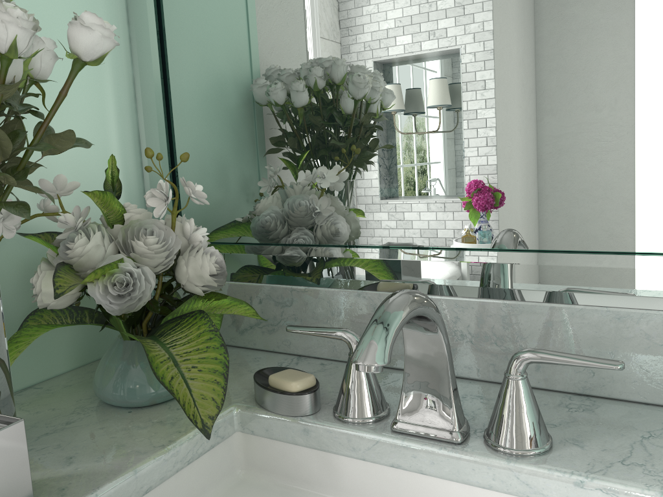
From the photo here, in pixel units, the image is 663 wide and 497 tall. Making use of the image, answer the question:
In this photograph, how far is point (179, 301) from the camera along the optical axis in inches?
38.0

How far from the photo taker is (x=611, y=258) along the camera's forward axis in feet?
2.60

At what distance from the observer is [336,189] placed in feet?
3.31

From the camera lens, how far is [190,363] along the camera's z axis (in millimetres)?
795

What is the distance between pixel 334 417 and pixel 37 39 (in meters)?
0.68

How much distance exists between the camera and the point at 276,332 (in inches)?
43.2

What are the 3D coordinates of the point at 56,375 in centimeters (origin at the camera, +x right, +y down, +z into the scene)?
(-50, 28, 105)

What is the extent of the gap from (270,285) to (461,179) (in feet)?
1.37

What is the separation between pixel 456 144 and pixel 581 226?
0.22 m

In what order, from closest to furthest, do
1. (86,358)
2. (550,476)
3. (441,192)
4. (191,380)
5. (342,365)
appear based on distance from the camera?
(550,476), (191,380), (441,192), (342,365), (86,358)

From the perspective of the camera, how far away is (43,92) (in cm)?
83

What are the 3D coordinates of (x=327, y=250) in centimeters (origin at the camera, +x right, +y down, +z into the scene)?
(-1, 5, 102)

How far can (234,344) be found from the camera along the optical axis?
3.79 ft

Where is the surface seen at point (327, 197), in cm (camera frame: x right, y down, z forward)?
(-1, -5, 102)

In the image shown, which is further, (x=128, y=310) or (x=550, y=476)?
(x=128, y=310)

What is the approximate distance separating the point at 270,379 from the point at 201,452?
14 cm

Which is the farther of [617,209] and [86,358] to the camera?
[86,358]

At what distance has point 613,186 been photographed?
791 mm

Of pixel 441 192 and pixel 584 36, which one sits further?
pixel 441 192

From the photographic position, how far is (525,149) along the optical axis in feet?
2.76

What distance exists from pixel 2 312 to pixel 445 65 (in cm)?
72

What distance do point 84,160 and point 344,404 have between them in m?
0.68

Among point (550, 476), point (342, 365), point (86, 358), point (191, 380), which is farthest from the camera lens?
point (86, 358)
